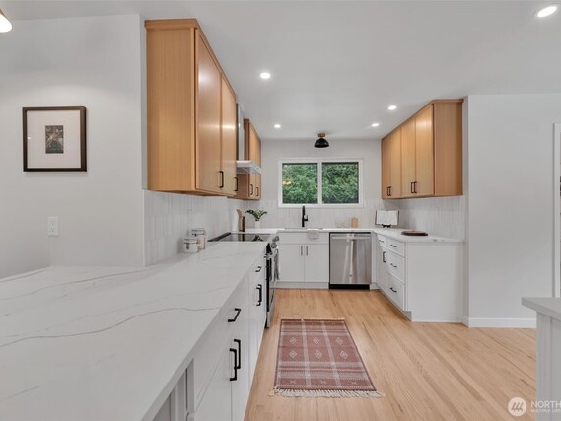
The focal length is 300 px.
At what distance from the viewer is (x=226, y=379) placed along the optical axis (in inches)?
48.2

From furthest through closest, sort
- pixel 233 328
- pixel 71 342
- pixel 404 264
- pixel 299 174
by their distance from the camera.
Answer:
1. pixel 299 174
2. pixel 404 264
3. pixel 233 328
4. pixel 71 342

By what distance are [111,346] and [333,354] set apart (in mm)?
2122

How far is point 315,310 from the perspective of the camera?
3.61 m

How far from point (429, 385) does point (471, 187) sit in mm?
1968

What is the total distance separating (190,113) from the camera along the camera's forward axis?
6.04 feet

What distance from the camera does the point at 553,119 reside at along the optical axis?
3.00 m

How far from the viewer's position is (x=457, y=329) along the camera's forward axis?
301 centimetres

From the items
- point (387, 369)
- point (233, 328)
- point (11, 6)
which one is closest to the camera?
point (233, 328)

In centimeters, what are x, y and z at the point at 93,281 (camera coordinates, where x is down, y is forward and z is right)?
(34, 145, -90)

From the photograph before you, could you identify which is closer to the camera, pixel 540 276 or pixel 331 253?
pixel 540 276

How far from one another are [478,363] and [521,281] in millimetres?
1196

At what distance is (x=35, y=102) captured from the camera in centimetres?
178

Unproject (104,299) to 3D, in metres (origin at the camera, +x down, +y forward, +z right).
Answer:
(0.35, 1.17, -0.69)

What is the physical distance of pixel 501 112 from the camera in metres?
3.04

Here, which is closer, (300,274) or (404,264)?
(404,264)

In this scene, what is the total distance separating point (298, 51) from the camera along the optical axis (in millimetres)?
2152

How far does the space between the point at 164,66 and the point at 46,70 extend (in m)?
0.67

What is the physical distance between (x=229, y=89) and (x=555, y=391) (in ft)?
9.20

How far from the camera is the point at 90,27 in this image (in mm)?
1767

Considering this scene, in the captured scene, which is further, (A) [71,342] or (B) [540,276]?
(B) [540,276]

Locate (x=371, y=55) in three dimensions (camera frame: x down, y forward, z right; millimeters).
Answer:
(-1144, 2211, 672)

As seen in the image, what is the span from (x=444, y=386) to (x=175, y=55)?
279 cm
